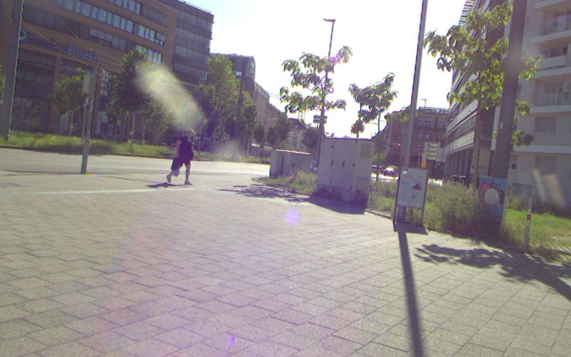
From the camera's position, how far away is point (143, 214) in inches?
392

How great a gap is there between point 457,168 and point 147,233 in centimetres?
7029

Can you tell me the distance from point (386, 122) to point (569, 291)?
26.3 m

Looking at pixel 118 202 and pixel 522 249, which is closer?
pixel 522 249

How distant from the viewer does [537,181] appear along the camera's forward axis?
44.8m

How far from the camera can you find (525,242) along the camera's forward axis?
11.9 metres

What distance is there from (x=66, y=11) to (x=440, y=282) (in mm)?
80485

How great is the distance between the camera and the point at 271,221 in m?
10.7

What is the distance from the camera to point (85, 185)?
14.1 meters

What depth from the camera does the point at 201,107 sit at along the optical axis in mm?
47322

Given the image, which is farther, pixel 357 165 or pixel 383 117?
pixel 383 117

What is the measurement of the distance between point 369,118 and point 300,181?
8.96 meters

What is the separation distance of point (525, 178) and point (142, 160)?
31.2 metres

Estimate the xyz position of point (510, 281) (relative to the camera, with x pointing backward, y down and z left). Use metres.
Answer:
(-7.41, 1.31, -2.98)

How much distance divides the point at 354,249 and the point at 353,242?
66 cm

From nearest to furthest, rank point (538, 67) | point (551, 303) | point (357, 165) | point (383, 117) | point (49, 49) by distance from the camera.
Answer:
point (551, 303) → point (538, 67) → point (357, 165) → point (383, 117) → point (49, 49)

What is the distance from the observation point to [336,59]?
24.6 m

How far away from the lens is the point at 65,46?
254 feet

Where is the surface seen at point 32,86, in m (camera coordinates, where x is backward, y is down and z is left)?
(-74.31, -11.69, 33.36)

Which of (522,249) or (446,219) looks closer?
(522,249)

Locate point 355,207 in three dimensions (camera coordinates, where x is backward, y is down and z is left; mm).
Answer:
(-15423, 755, -1927)

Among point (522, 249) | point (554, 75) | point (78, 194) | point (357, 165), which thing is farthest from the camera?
point (554, 75)

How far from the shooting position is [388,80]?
31.3m
